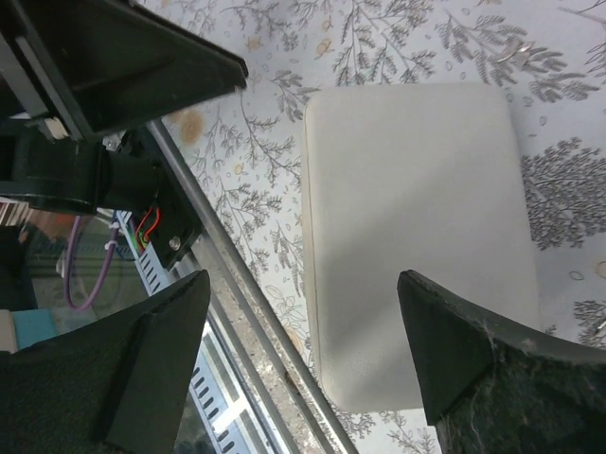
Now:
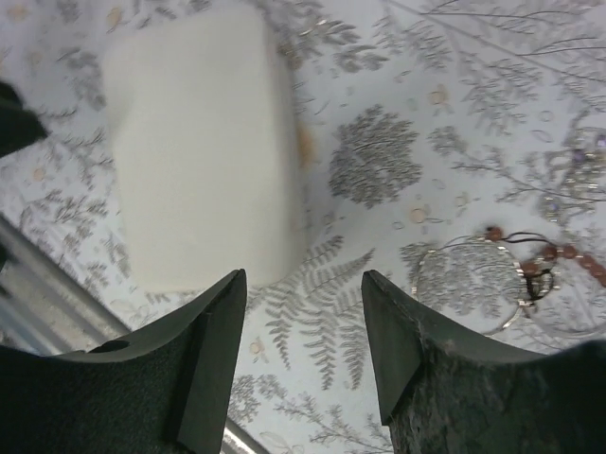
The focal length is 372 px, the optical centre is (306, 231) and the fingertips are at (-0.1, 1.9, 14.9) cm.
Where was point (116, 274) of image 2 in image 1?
[276, 263]
